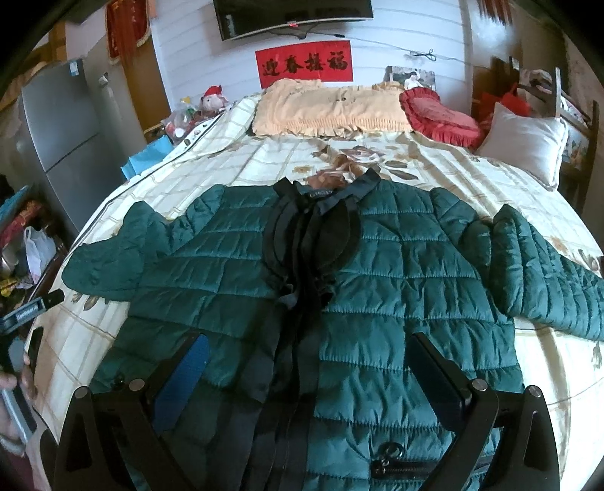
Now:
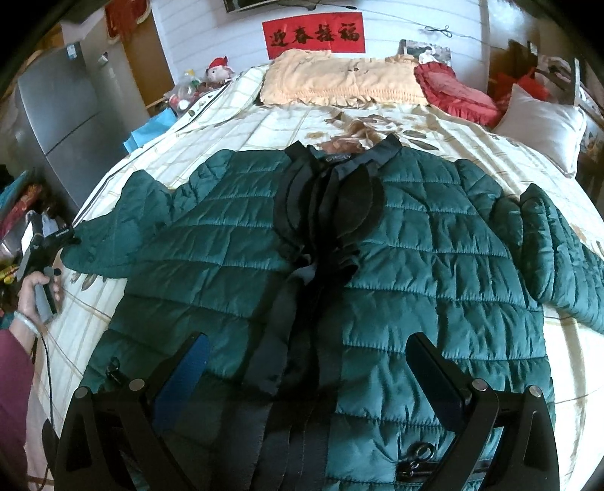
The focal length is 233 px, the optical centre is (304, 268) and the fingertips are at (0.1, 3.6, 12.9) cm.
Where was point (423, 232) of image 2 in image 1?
[394, 260]
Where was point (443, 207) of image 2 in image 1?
[415, 236]
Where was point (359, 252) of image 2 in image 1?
[335, 281]
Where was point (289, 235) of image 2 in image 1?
[275, 267]
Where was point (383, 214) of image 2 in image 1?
[359, 246]
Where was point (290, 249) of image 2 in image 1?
[276, 279]
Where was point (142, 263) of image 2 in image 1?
[144, 288]
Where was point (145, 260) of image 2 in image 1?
[147, 286]
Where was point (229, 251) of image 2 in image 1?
[223, 281]
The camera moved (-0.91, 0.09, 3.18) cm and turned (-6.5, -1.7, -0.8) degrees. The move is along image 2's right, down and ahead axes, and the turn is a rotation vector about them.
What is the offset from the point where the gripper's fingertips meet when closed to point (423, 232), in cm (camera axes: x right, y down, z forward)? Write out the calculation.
Match in image 1: (394, 260)
Lens distortion: too large to triangulate
Estimated depth ~ 20.2 cm
Right of the camera ~ 11.4 cm
Down from the camera ~ -3.5 cm
Offset = (right, down, depth) - fingertips = (11.4, -3.5, 20.2) - (0.1, 3.6, 12.9) = (11.3, -7.1, 7.3) cm
Between the fingers? no
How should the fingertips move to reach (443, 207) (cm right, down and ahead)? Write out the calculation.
Match in image 1: (415, 236)
Lens distortion: too large to triangulate
Estimated depth ~ 21.1 cm
Right of the camera ~ 14.8 cm
Down from the camera ~ -6.5 cm
Offset = (right, down, depth) - fingertips = (14.8, -6.5, 21.1) - (0.1, 3.6, 12.9) = (14.7, -10.1, 8.2) cm
Between the fingers? no
